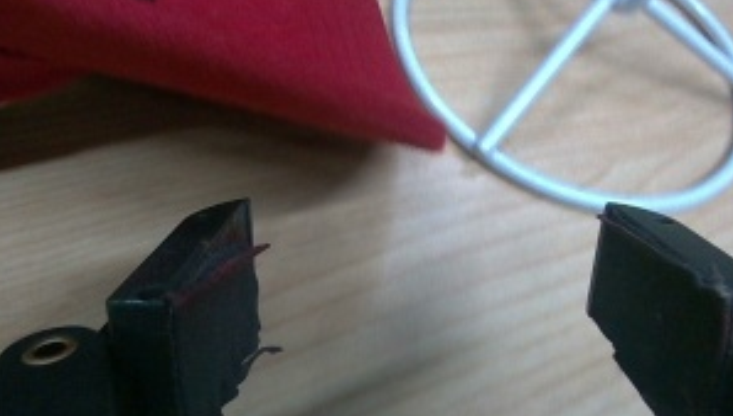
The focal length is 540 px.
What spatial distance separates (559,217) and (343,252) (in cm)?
6.7

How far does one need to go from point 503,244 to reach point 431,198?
24 millimetres

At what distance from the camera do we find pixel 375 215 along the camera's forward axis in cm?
14.9

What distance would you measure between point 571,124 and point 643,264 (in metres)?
0.109

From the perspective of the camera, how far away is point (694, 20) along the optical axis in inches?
8.65

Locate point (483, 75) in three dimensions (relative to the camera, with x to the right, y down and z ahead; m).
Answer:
(0.040, -0.045, 0.183)

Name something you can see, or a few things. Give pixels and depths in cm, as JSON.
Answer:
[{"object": "cap", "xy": [161, 38], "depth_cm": 10.4}]

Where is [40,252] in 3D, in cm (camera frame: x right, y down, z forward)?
(-7.9, 1.1, 12.9)

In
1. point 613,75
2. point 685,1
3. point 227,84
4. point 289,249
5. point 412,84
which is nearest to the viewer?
point 227,84

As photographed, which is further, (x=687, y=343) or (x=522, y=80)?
(x=522, y=80)

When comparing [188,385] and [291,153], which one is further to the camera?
[291,153]

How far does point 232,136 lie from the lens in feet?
0.507

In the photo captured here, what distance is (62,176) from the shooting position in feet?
0.460

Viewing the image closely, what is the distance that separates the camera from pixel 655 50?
0.206 m

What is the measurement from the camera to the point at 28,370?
6.1 cm

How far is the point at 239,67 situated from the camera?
11.2cm

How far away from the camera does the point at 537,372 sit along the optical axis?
13.4 cm
